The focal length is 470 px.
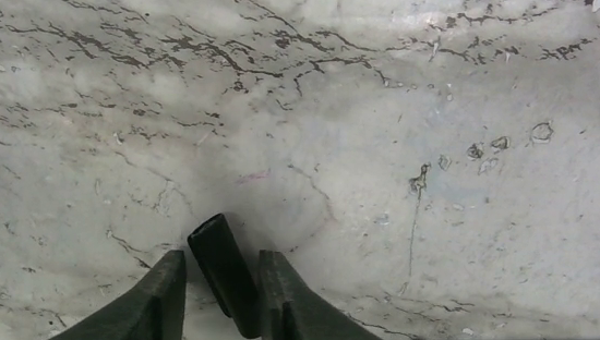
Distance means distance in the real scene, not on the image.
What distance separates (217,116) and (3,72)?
2.43 inches

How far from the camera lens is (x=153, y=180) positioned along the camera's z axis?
13.9 cm

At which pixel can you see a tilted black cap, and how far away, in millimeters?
(225,272), 144 millimeters

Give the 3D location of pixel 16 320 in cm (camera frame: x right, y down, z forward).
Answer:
(-9.8, 5.2, 14.9)

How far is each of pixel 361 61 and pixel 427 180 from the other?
0.04 metres

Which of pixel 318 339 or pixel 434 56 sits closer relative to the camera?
pixel 318 339

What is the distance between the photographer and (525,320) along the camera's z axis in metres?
0.16

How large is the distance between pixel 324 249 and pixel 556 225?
0.232ft

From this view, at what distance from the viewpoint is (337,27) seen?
0.428 feet

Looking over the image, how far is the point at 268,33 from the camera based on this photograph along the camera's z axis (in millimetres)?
129

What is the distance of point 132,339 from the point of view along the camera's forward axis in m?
0.08

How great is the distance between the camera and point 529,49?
0.14 metres

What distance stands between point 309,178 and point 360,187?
0.02 meters

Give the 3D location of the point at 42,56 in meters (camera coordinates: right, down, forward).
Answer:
(-0.072, -0.032, 0.126)

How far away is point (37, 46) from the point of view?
125 millimetres

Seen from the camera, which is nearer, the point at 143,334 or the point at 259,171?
the point at 143,334

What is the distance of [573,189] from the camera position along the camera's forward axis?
0.15 m
